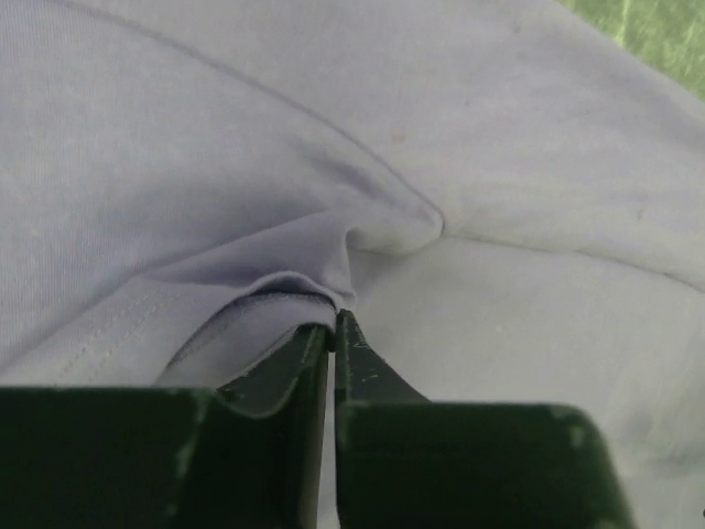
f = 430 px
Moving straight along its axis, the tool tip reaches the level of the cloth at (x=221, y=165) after 33 mm.
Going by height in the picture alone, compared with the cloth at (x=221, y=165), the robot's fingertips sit lower.
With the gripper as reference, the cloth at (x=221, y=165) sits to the left.
